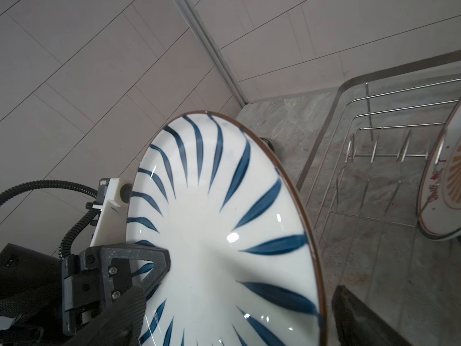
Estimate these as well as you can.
The approach depth from the fingertips to the plate @ column 215, row 207 is about 5.2 cm.
Measured left/right from the fingertips, the plate @ column 215, row 207 sits 1.1 cm to the left.
